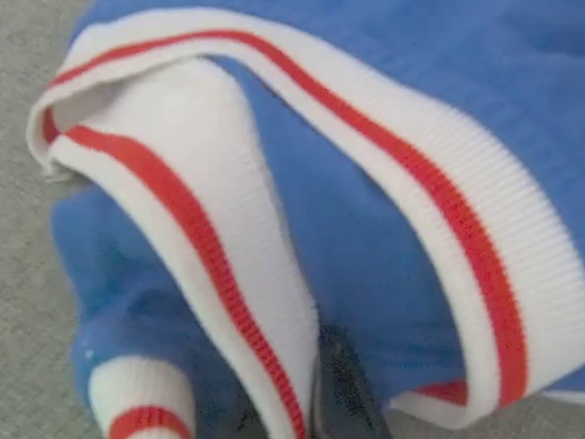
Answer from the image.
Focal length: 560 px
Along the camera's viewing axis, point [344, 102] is 84 mm out.
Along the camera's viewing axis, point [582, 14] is 103 mm out.
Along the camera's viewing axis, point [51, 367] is 109 mm out.
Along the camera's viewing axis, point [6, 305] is 117 mm out.
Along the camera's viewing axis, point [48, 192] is 136 mm out.
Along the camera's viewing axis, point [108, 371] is 86 mm out.
